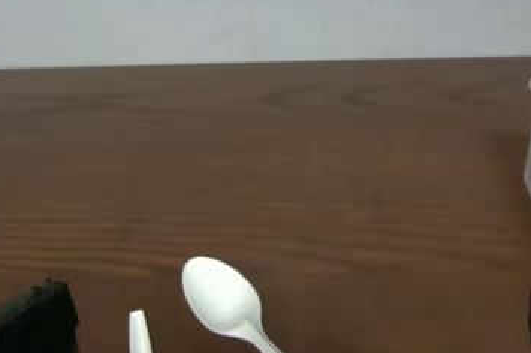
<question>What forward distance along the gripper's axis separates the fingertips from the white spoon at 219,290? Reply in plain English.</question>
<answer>Only counting the approach direction, the white spoon at 219,290 is forward of the fingertip plane by 15.6 cm.</answer>
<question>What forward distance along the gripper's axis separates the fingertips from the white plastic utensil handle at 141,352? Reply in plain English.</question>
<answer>Only counting the approach direction, the white plastic utensil handle at 141,352 is forward of the fingertip plane by 11.8 cm.</answer>
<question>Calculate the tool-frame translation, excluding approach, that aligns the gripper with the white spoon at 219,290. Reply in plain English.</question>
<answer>To center the white spoon at 219,290 on the tool axis, the gripper moves 4.8 cm left and 14.6 cm down.</answer>
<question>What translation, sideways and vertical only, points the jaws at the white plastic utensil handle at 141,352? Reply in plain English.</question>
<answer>Aiming the tool tip at the white plastic utensil handle at 141,352 without moving forward requires 8.7 cm left and 15.5 cm down.</answer>
